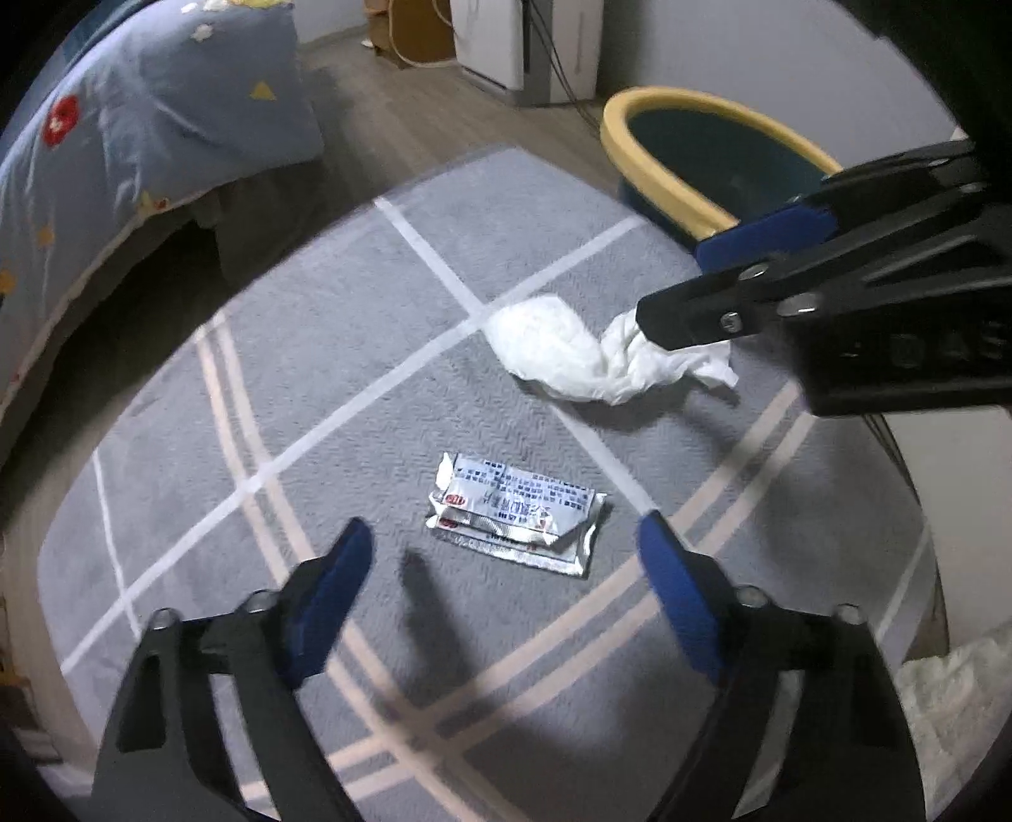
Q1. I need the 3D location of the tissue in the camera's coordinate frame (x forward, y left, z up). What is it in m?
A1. [0.136, -0.022, 0.023]

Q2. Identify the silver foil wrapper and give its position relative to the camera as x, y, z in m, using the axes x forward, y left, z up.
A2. [0.125, -0.004, -0.031]

